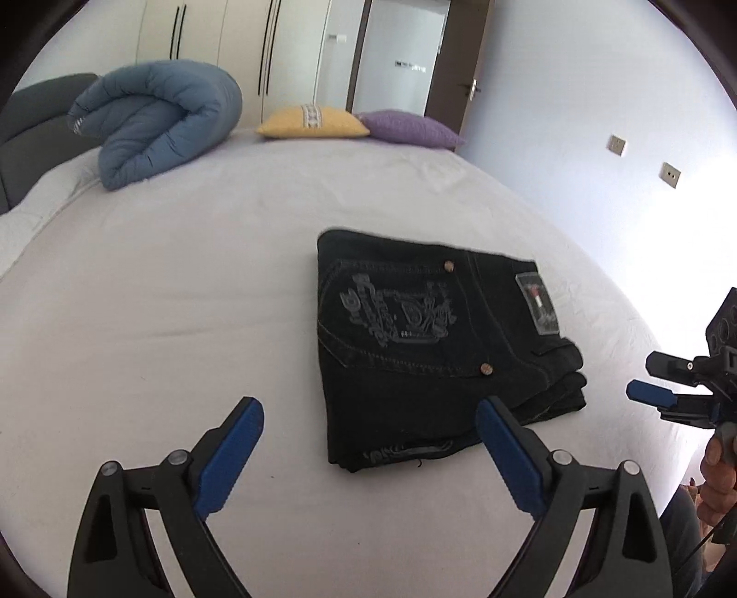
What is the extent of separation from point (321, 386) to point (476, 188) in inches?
25.95

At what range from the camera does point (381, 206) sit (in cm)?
47.0

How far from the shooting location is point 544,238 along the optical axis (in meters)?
0.49

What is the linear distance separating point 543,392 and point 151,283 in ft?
1.46

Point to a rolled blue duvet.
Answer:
(157, 124)

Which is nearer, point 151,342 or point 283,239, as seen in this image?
point 151,342

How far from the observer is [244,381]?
21.1cm

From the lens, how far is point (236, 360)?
22.3 cm

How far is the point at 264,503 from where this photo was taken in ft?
0.48

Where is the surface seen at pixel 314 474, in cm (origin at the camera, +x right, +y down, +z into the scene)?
(-3.6, 10.8, 16.8)

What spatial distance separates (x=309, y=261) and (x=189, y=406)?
0.22 m

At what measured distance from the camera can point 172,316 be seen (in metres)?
0.24

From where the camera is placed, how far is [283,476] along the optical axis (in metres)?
0.16

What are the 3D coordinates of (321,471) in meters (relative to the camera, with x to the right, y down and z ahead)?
(-0.031, 0.106, 0.170)

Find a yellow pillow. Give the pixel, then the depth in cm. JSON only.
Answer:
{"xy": [313, 122], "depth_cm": 84.3}

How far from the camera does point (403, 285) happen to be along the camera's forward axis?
0.27 meters

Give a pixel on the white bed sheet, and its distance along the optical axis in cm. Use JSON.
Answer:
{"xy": [184, 285], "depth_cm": 27.6}

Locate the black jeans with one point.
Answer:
(429, 341)

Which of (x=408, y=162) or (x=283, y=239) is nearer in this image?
(x=283, y=239)

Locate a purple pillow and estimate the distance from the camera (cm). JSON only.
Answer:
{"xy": [410, 129], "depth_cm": 92.1}

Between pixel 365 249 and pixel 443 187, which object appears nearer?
pixel 365 249

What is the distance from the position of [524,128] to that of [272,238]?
2034 mm
